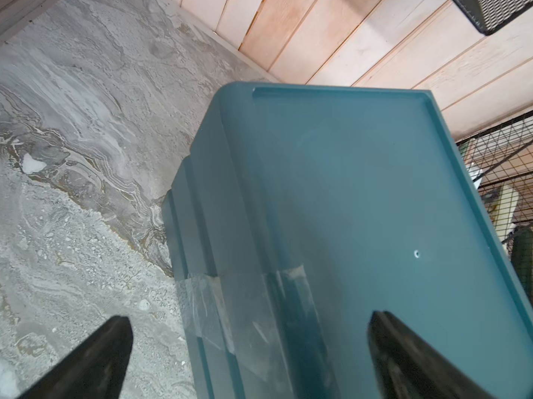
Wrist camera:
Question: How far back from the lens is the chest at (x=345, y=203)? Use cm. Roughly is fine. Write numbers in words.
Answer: Twelve centimetres

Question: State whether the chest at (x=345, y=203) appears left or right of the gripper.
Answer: Right

